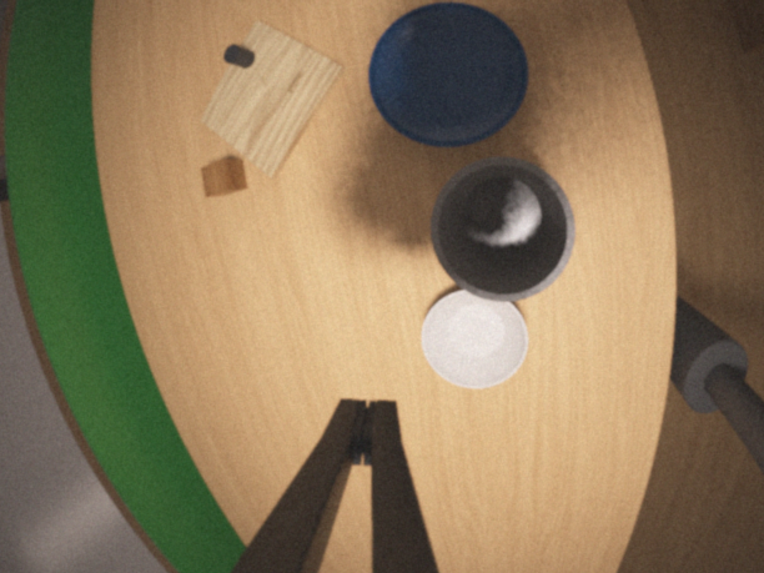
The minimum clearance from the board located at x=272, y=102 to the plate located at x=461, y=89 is 0.032 m.
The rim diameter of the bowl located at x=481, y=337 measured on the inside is 0.097 m.
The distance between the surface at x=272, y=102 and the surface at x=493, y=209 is 0.255 m.
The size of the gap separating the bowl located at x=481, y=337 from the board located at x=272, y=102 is 0.218 m.
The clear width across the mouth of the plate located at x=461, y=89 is 0.140 m.
